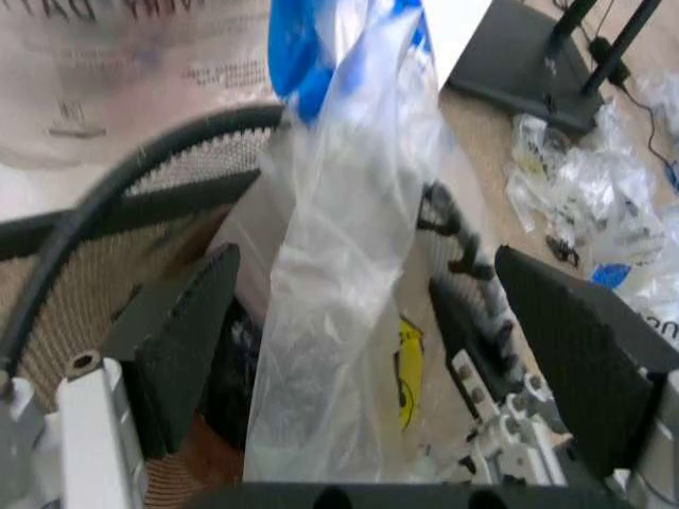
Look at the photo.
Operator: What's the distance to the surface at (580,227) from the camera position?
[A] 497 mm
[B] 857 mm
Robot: [B]
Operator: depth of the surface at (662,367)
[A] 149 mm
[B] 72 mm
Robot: [B]
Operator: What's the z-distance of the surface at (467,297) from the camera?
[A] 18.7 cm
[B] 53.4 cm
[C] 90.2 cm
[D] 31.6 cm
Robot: [A]
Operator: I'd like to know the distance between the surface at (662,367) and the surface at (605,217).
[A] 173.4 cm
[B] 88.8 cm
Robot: [B]
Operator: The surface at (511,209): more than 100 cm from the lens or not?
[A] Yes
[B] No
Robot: [B]
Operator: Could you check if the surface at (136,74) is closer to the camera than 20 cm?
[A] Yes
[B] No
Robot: [B]
